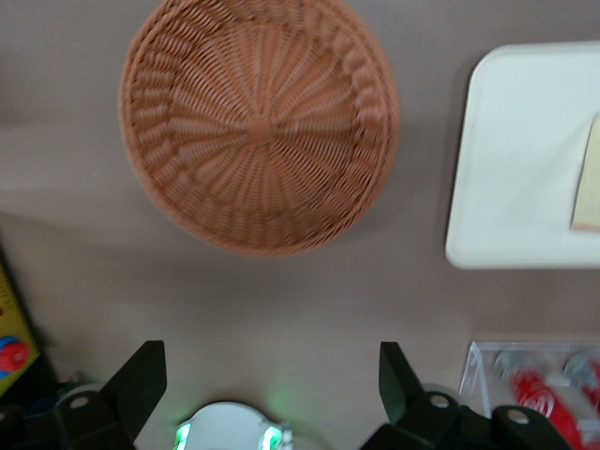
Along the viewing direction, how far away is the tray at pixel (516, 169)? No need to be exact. 44 centimeters.
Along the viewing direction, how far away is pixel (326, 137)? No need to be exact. 42 centimeters.
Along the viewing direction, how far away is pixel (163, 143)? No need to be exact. 42 centimeters.
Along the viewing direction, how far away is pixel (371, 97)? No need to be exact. 38 centimeters.
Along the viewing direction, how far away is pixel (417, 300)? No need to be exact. 53 centimeters.
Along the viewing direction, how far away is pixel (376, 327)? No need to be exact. 56 centimeters.
